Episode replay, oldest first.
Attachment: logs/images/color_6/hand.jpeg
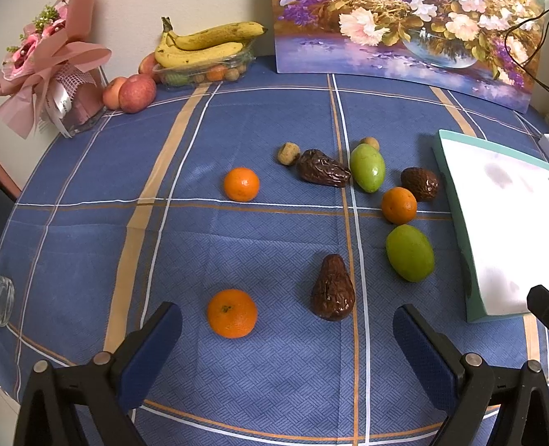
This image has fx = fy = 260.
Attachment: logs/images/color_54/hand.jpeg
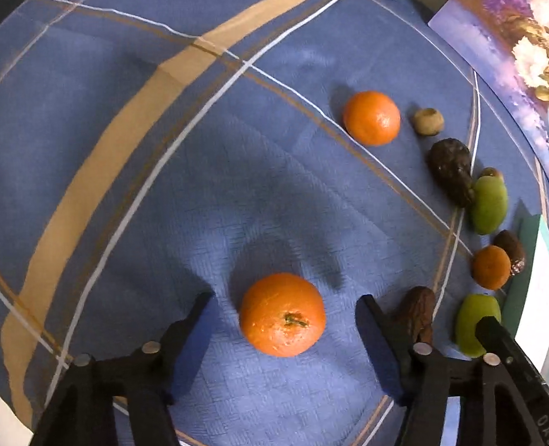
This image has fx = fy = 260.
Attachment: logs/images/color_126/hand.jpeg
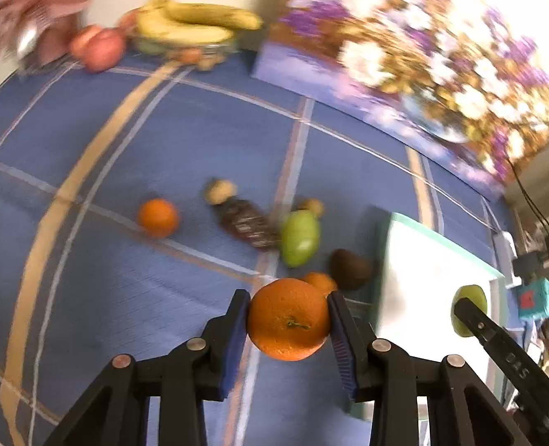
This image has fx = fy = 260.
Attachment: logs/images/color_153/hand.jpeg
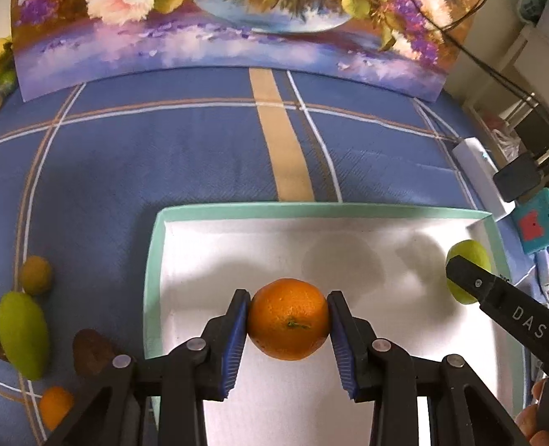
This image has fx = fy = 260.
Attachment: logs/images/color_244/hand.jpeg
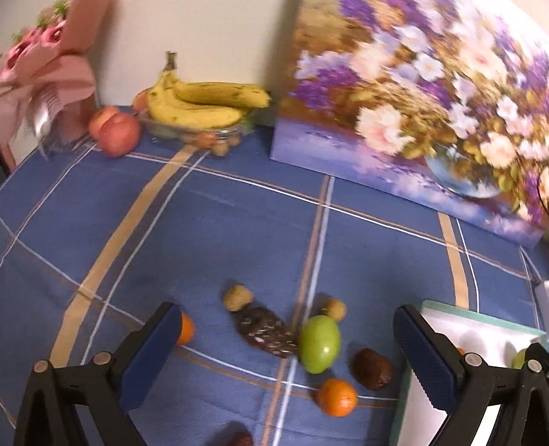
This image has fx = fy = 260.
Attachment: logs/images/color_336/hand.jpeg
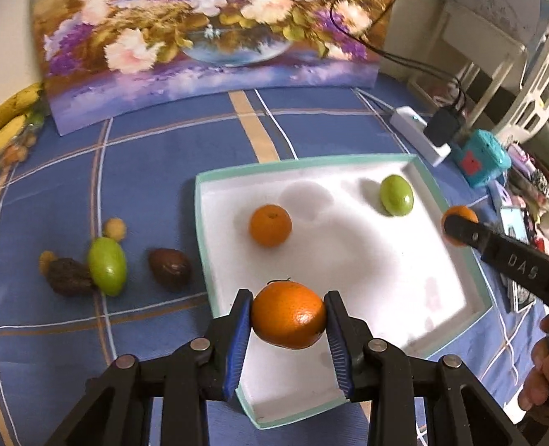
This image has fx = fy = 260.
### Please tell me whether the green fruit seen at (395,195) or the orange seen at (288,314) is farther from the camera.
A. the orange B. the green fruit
B.

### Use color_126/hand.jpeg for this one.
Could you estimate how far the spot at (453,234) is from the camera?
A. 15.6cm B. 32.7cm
B.

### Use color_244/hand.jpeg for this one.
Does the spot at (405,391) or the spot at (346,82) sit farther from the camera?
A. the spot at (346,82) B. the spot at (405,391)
A.

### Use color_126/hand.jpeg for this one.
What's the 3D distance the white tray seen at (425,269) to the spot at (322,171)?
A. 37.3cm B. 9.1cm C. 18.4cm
C.

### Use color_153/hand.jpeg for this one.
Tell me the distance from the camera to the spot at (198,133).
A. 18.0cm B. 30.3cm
A.

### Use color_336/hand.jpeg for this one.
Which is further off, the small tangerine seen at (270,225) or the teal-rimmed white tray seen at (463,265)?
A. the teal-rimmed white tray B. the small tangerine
A.

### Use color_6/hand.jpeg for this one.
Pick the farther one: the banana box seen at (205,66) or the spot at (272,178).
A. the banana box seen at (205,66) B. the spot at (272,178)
A.

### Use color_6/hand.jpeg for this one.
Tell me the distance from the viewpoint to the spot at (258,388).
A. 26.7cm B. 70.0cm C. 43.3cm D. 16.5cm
D.

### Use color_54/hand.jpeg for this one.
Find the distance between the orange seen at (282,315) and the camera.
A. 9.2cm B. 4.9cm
A.

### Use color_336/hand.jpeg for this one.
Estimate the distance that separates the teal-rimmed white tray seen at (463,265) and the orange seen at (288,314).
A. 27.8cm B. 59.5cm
A.

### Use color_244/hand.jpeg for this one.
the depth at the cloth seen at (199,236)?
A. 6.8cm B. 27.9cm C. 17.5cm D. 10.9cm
B.

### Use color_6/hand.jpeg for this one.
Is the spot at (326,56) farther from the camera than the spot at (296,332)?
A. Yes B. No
A.

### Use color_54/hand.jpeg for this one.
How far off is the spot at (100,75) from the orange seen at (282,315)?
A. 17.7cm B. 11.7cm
A.

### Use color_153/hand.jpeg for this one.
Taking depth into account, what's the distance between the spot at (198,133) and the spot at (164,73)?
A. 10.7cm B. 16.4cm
A.

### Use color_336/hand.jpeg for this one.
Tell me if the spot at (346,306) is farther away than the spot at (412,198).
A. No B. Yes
A.

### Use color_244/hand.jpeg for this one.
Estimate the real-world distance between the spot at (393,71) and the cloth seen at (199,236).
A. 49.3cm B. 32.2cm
B.

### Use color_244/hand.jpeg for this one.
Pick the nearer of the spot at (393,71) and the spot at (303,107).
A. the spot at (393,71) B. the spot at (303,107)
A.

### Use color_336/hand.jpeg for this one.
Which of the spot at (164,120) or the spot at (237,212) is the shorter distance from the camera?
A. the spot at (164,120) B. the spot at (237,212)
B.

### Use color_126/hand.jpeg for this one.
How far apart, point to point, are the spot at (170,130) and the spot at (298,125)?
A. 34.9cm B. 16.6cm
B.

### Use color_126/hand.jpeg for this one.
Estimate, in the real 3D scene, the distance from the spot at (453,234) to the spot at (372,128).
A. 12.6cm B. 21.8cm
B.

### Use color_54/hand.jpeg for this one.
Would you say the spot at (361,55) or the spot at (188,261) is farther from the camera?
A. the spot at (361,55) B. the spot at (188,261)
A.

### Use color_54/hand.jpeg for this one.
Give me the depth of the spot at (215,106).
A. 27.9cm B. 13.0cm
B.

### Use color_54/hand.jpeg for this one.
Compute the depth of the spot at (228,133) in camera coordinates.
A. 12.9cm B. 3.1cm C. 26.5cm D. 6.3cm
A.

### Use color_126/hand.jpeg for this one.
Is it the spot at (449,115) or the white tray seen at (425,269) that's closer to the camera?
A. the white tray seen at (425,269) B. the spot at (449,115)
A.

